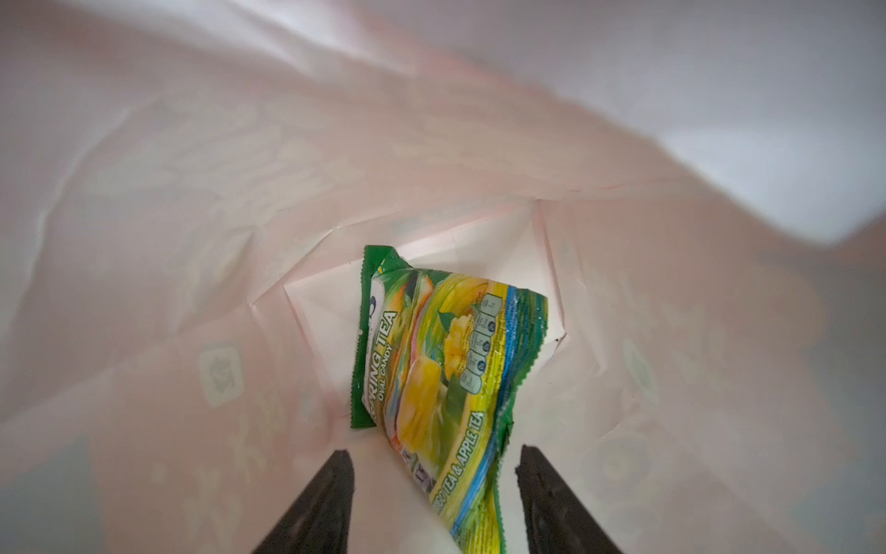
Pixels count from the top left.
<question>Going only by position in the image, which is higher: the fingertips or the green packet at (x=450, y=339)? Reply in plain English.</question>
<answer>The green packet at (x=450, y=339) is higher in the image.</answer>
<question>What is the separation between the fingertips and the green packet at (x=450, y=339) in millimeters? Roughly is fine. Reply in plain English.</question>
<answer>65 mm, roughly.</answer>
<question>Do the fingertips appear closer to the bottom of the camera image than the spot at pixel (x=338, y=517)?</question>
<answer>No.</answer>
